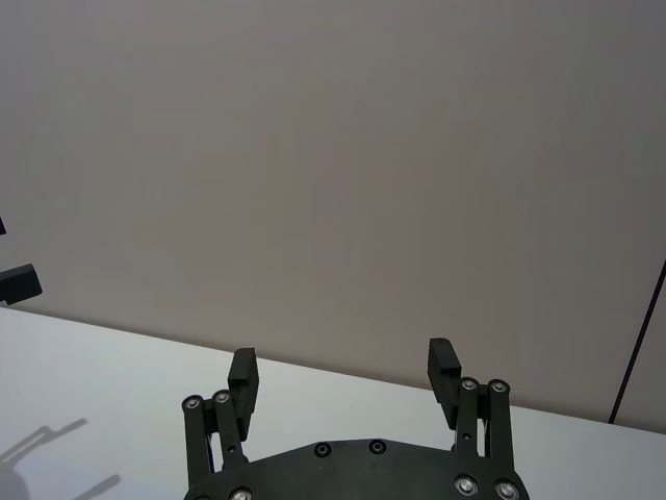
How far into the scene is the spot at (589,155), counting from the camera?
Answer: The depth is 326 millimeters.
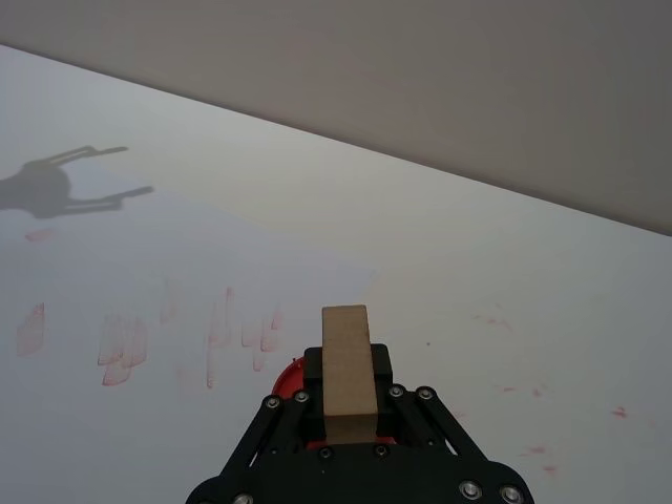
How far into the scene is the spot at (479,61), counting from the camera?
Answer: The depth is 355 millimeters.
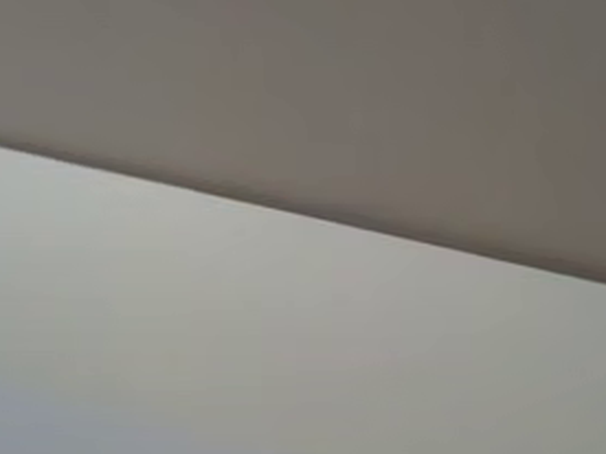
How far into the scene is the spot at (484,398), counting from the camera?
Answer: The depth is 357 millimeters.
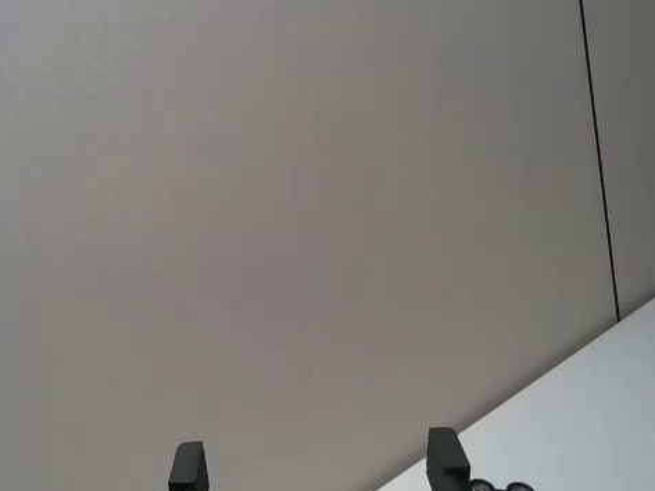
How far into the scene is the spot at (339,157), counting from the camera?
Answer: The depth is 382 millimeters.
